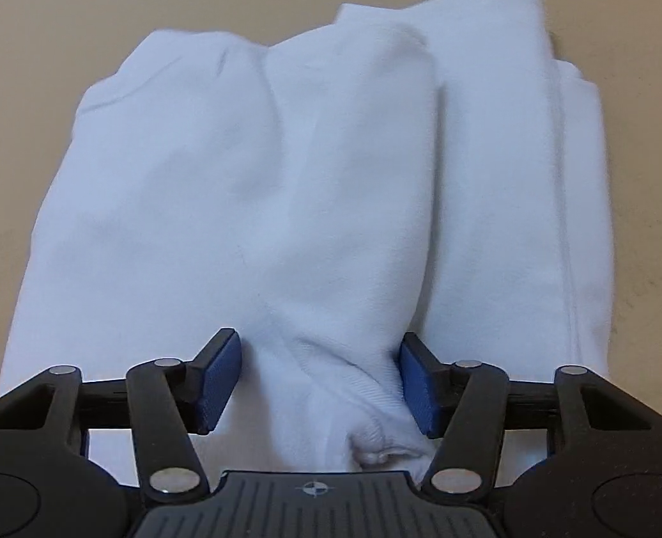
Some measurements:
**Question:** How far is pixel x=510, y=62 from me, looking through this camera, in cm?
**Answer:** 14.9

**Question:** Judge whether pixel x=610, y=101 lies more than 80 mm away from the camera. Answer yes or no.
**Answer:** Yes.

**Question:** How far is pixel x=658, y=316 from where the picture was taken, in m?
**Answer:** 0.144

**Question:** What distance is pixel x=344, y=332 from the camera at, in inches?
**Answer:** 5.2

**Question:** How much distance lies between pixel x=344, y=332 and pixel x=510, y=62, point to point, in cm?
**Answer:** 10.8

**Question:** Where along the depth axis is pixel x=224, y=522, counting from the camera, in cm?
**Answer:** 5.5

